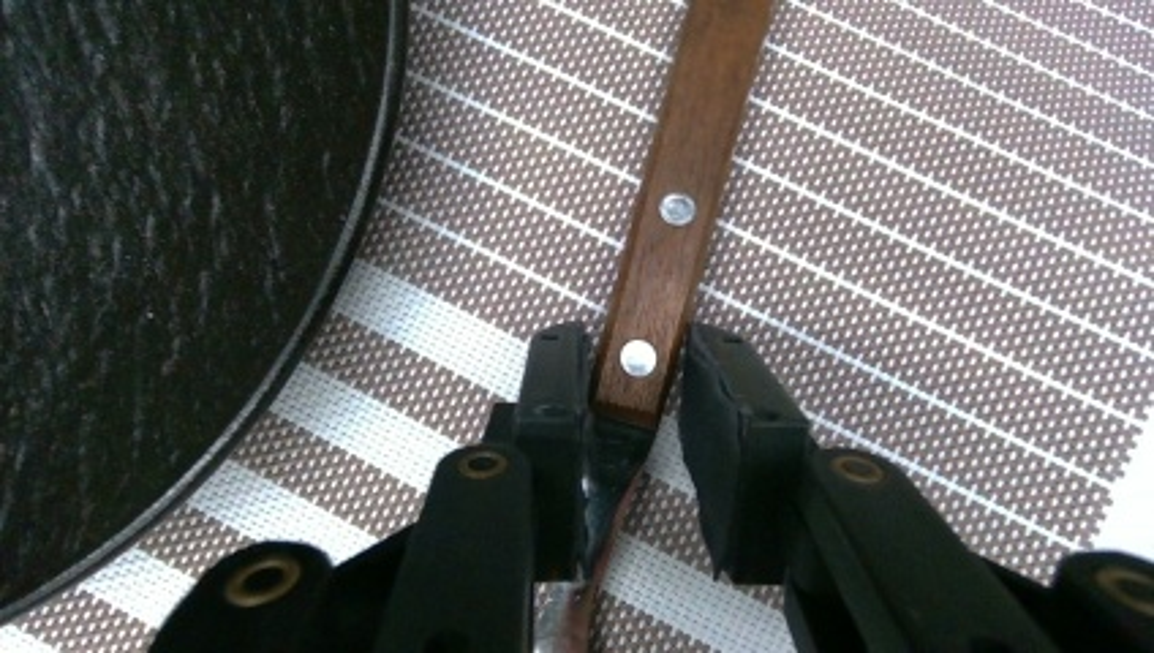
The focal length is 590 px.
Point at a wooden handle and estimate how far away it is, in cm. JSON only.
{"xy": [643, 311], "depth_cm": 9.2}
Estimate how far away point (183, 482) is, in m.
0.087
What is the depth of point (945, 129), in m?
0.115
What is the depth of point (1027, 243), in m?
0.112
